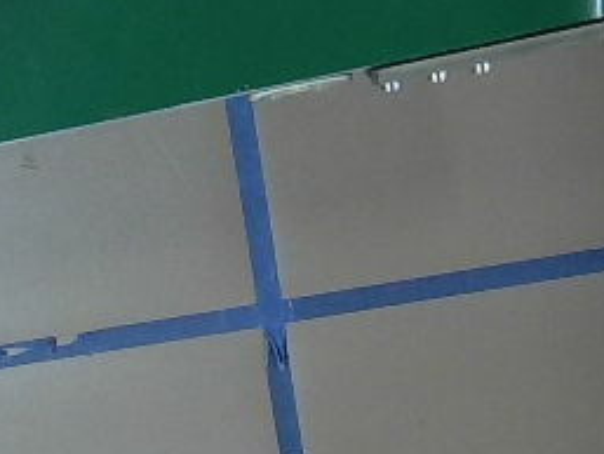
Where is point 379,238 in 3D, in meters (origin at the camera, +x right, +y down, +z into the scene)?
(0.030, 0.005, 0.434)

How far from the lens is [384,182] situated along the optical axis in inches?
16.81

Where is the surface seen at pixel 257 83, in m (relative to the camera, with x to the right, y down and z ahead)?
(-0.014, -0.044, 0.337)

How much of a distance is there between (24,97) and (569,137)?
0.687 ft

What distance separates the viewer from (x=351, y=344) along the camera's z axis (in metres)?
0.447

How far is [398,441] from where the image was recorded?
1.514ft

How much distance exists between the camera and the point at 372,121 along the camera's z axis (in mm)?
419

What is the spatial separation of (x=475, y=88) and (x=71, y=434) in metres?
0.215

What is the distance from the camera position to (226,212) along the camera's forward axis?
426 mm

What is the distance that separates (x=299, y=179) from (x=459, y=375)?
0.351 ft

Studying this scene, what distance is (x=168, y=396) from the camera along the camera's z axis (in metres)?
0.448

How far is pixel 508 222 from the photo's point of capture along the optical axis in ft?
1.430

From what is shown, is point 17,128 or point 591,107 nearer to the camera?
point 17,128

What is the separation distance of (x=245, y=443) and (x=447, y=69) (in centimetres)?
19.2

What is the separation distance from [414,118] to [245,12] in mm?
110

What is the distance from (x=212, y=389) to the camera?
1.470 ft

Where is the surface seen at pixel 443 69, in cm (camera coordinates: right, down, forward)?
(4.3, -4.8, 34.4)

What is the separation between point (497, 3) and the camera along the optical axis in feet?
1.101

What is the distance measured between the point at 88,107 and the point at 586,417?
25.3 cm
